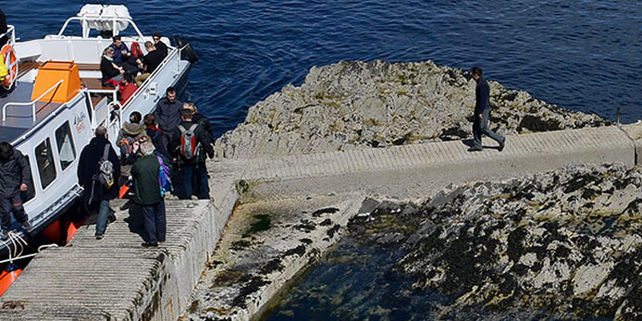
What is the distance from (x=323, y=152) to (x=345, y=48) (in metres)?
12.1

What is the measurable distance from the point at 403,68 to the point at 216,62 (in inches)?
366

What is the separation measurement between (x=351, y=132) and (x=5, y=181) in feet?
27.0

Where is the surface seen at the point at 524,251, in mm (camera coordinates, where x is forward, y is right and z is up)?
(16230, 2926, -1300)

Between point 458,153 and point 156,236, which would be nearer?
point 156,236

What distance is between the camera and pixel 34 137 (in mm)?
16795

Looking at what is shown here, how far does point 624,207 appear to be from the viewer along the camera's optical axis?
17.4 m

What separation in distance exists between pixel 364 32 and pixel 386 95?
11461 millimetres

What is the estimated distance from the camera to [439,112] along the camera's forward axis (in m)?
22.2

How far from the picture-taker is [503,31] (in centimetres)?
3395

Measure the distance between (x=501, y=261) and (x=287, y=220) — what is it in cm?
377

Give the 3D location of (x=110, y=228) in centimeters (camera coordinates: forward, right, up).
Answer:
(1569, -285, -93)

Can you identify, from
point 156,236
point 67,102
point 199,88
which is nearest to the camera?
point 156,236

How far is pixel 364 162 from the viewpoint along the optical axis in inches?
748

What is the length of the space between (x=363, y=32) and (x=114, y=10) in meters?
11.5

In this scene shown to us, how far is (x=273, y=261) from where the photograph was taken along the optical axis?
1685 centimetres

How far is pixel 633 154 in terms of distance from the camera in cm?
1884

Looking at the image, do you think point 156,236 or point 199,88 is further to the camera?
point 199,88

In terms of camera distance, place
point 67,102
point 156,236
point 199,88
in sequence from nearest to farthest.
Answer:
point 156,236
point 67,102
point 199,88

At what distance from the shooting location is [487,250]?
53.9 feet

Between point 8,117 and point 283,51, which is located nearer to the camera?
point 8,117

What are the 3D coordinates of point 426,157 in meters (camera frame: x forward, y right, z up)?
(19.01, 1.78, 0.05)

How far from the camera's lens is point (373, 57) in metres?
31.8
